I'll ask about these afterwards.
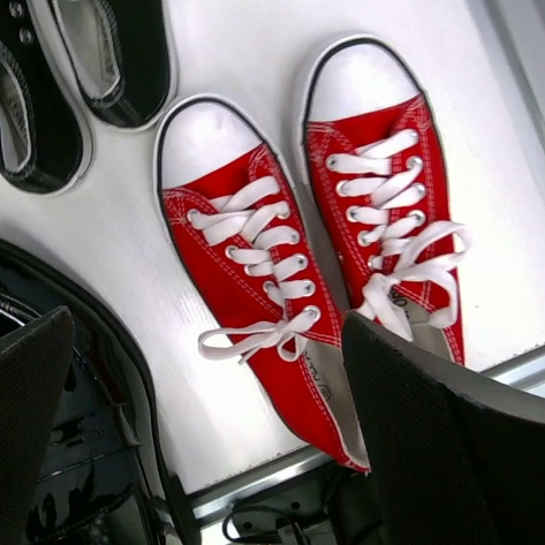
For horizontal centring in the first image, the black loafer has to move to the right.
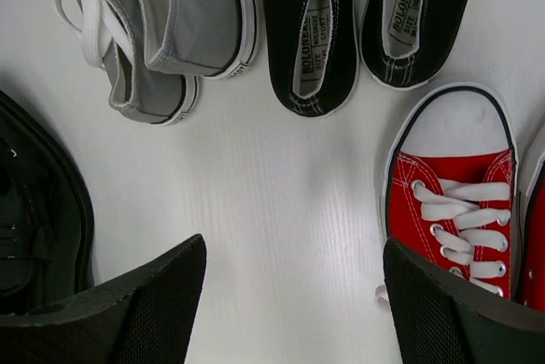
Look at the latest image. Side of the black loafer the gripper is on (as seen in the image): left
